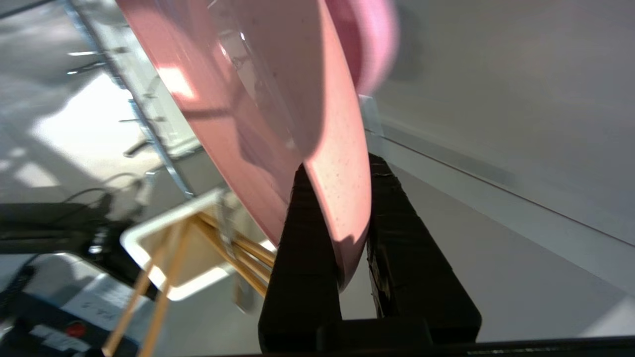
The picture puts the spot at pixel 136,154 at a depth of 65 cm.
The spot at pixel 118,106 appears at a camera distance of 61 cm.
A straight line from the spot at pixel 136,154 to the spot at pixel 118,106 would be 10 cm long.
